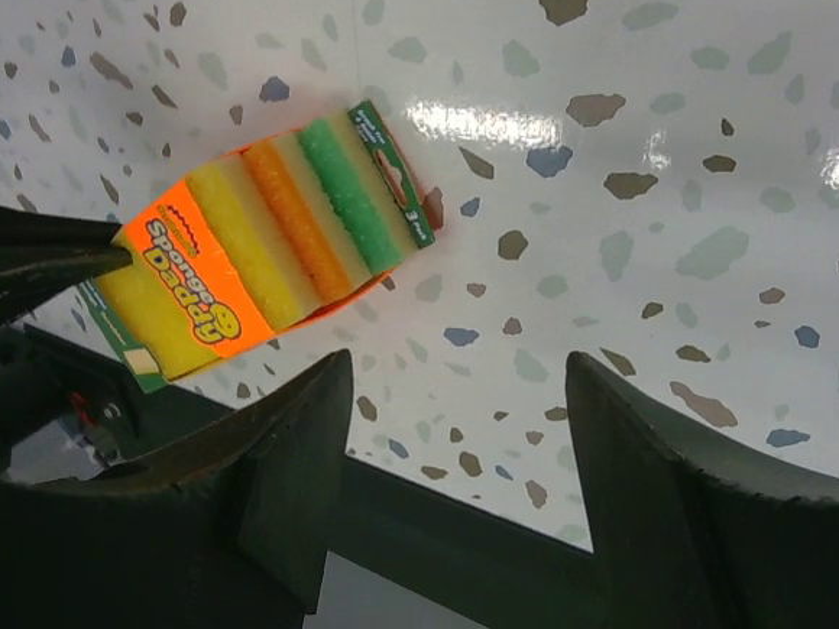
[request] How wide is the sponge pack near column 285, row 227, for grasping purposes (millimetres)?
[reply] 68 mm
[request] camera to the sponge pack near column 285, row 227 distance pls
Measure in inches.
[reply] 8.8 in
